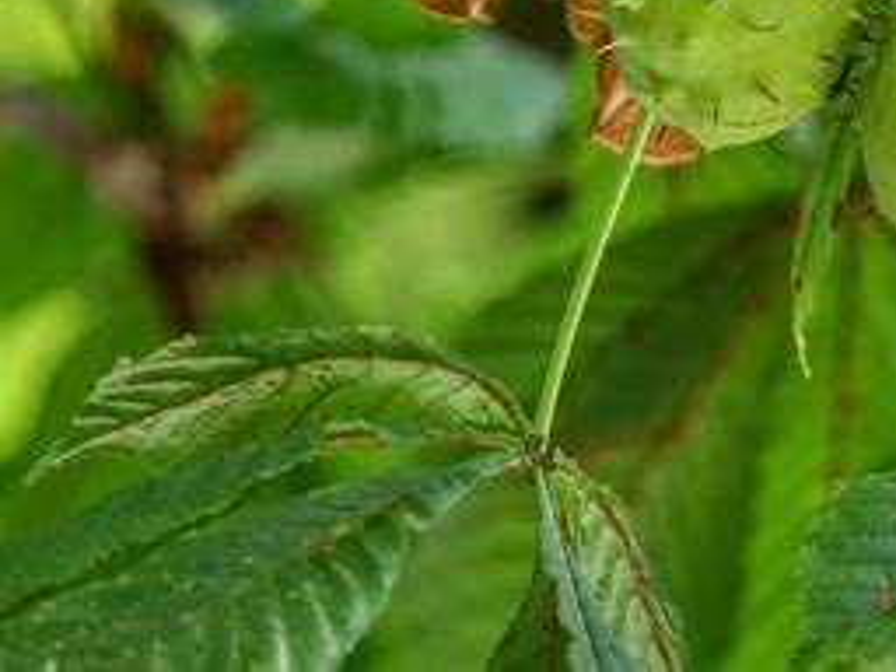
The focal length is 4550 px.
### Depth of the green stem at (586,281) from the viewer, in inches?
About 25.4 inches.

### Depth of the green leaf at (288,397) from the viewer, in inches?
About 24.6 inches.

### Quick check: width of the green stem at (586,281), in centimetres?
Approximately 0.2 centimetres.

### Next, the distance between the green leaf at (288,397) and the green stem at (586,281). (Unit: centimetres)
Estimated: 4.8 centimetres.

